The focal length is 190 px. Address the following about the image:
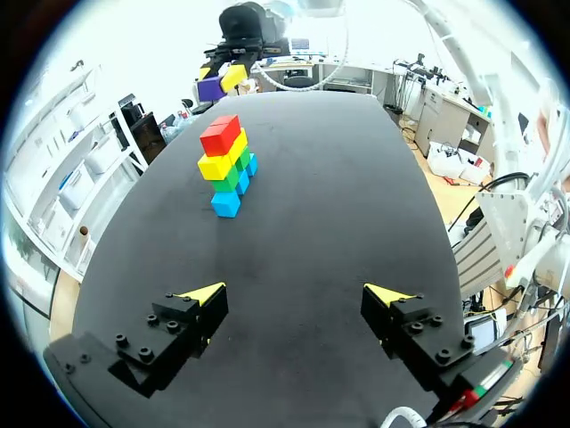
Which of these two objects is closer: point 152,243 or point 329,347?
point 329,347

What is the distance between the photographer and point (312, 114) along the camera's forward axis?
48.3cm

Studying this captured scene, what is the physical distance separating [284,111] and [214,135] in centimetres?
39.5

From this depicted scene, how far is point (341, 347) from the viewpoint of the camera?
0.154 meters

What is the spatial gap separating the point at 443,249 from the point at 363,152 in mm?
241

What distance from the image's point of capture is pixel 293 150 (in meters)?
0.366

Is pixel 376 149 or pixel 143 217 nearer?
pixel 143 217

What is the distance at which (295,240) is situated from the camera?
0.778 ft

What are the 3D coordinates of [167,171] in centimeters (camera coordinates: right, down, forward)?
(-30.2, -11.3, 36.8)

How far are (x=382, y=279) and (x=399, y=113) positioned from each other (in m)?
2.503

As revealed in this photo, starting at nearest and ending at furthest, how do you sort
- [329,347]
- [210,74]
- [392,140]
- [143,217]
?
[329,347] → [210,74] → [143,217] → [392,140]

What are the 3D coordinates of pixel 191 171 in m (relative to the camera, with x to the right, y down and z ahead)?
(-0.219, -0.101, 0.354)

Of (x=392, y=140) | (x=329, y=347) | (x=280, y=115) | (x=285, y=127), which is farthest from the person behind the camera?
(x=280, y=115)

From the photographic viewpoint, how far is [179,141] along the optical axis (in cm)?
46.9

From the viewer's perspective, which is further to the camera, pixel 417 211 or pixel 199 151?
pixel 199 151

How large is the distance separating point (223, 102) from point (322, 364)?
91.6 cm

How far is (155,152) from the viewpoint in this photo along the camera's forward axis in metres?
1.437

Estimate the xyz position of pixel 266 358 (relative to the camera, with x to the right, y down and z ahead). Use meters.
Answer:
(-0.027, 0.141, 0.151)

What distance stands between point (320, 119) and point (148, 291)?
53.8 centimetres

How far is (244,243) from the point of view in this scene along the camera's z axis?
23.8cm

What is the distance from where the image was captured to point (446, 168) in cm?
133.4

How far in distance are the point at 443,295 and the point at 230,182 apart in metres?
0.326

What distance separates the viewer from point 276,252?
0.747ft
